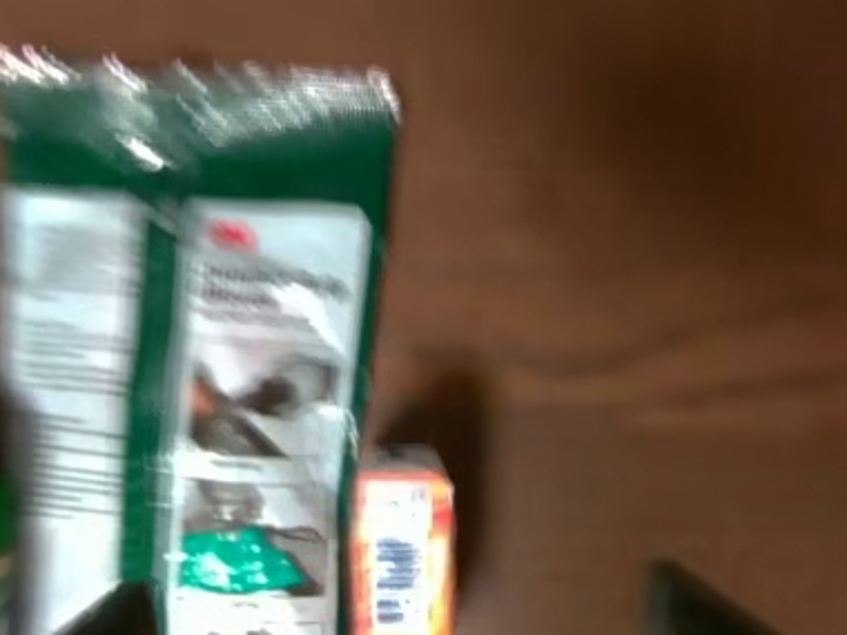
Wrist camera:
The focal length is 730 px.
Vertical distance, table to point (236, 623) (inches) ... 0.7
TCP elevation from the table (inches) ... 6.5
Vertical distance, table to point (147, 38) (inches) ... 0.0
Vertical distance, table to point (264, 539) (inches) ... 0.7
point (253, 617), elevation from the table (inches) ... 0.7
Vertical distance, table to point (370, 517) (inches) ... 2.1
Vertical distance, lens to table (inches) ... 10.1
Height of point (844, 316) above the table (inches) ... 0.0
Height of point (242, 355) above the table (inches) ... 0.7
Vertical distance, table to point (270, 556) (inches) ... 0.7
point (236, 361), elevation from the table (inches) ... 0.7
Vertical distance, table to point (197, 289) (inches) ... 0.7
